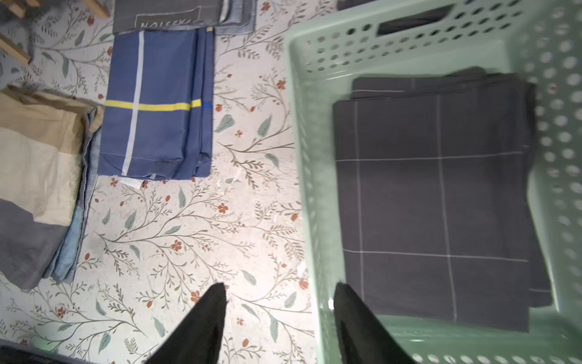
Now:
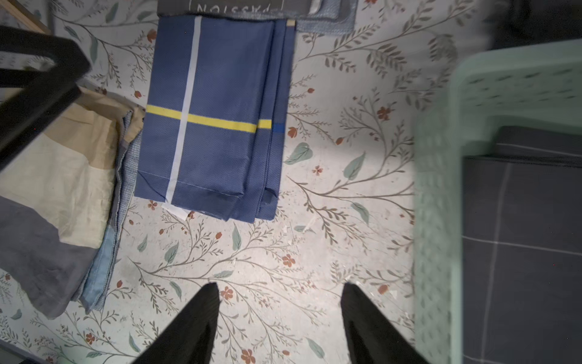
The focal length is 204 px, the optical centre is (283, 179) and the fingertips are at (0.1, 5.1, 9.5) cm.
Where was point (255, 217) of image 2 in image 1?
[193, 176]
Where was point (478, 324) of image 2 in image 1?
[355, 224]
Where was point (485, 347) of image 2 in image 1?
[362, 241]
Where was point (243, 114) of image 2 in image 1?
[179, 97]
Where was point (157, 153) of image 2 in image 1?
[115, 137]
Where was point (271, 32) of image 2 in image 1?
[194, 37]
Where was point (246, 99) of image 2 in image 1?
[180, 87]
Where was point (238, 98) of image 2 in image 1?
[175, 86]
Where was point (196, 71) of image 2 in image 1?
[142, 71]
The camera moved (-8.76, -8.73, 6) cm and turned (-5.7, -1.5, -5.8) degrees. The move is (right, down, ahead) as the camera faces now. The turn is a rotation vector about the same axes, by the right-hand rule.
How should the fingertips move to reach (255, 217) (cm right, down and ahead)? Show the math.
Match in image 1: (193, 176)
Lens distortion: small
Corrected for the turn = (193, 176) rotated by (5.7, 1.5, 5.8) degrees = (200, 147)
Parallax in y = 147 - 217 = -70 px
Pixels from centre = 147 - 179 = -32 px
Depth = (focal length * move down - pixels from centre * move ahead) / parallax = (204 * (-8.73) - (-32) * 6) / (-70) = (-1780.92 - (-192)) / (-70) = -1588.92 / (-70) = 22.7 cm
Right of the camera: about -3.2 cm
Down from the camera: about 4.0 cm
Offset = (right, down, depth) - fingertips = (-3.2, 4.0, 22.7) - (0.1, 5.1, 9.5) = (-3.3, -1.1, 13.2) cm
Between the fingers? no
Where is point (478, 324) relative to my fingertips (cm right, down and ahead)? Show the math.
Match in image 1: (355, 224)
Lens distortion: small
Corrected for the turn = (355, 224) rotated by (5.7, 1.5, 5.8) degrees = (356, 211)
Parallax in x = 356 - 478 = -122 px
Pixels from centre = 356 - 283 = 73 px
Depth = (focal length * move right - pixels from centre * move ahead) / parallax = (204 * (-8.76) - 73 * 6) / (-122) = (-1787.04 - 438) / (-122) = -2225.04 / (-122) = 18.2 cm
Right of the camera: about 17.4 cm
Down from the camera: about 12.1 cm
Offset = (right, down, depth) - fingertips = (17.4, 12.1, 18.2) - (0.1, 5.1, 9.5) = (17.3, 7.0, 8.7) cm
Between the fingers? no
